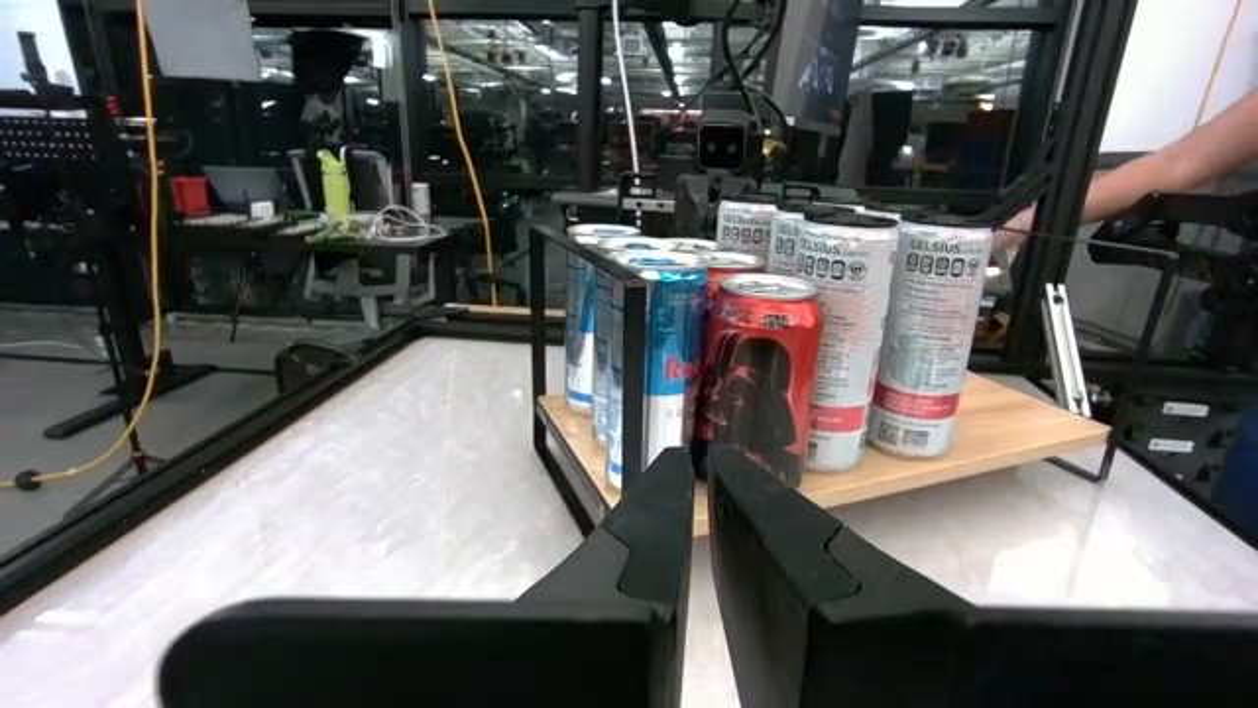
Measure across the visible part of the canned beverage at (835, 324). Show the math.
True size: about 15.5 cm
Endpoints: (814, 468), (852, 213)
Size in pixels = sqrt((852 - 814)^2 + (468 - 213)^2) = 258 px
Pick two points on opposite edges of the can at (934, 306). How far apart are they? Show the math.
True size: about 15.6 cm
Endpoints: (911, 455), (949, 216)
Size in pixels = sqrt((949 - 911)^2 + (455 - 216)^2) = 242 px
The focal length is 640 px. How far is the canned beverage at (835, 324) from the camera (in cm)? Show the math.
Distance from the camera = focal length * true size / size in pixels = 640 * 15.5 / 258 = 38.4 cm
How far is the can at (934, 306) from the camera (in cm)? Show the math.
Distance from the camera = focal length * true size / size in pixels = 640 * 15.6 / 242 = 41.3 cm
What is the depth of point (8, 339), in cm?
320.3
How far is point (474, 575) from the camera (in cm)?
36.5
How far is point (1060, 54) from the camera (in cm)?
289.3
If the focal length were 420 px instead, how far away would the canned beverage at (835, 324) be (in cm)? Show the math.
Distance from the camera = focal length * true size / size in pixels = 420 * 15.5 / 258 = 25.2 cm
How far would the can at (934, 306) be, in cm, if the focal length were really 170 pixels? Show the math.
Distance from the camera = focal length * true size / size in pixels = 170 * 15.6 / 242 = 11.0 cm
